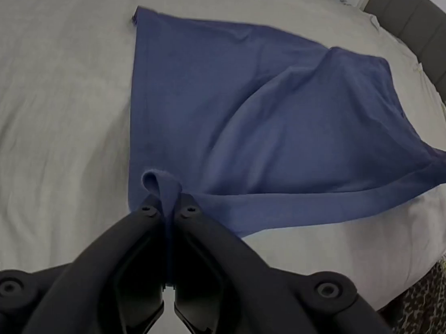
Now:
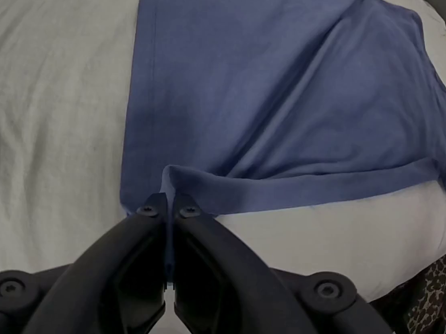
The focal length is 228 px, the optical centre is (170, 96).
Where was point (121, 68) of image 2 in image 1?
[114, 176]
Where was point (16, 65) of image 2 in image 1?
[19, 166]
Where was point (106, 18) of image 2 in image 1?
[95, 121]
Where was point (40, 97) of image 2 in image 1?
[47, 201]
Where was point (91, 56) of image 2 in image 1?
[86, 163]
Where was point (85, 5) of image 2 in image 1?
[75, 104]
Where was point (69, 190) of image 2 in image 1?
hidden
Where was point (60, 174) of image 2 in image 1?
hidden
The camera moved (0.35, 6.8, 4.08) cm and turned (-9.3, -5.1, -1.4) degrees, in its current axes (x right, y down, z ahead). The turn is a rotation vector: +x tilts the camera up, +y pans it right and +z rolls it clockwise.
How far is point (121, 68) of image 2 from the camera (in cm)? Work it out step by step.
Same point in image 1: (114, 176)
Lens distortion: too large to triangulate
Depth ≈ 19.5 cm
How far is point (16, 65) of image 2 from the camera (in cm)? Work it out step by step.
Same point in image 1: (19, 166)
Lens distortion: too large to triangulate
Depth ≈ 18.8 cm
